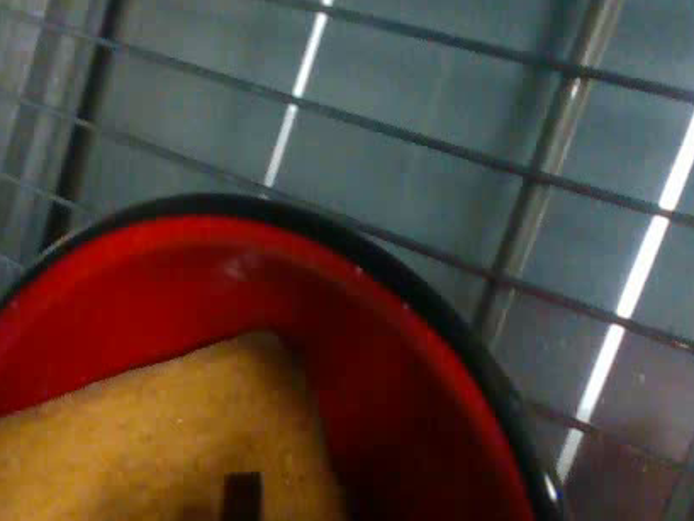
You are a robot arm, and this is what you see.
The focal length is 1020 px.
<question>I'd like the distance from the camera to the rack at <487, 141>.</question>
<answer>Roughly 31.5 cm.</answer>
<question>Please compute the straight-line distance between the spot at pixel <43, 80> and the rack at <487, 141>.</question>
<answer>Around 19.2 cm, point to point.</answer>
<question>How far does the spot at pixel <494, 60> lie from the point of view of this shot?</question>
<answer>That's 31.5 cm.</answer>
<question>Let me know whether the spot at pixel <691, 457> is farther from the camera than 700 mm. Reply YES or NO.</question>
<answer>NO</answer>
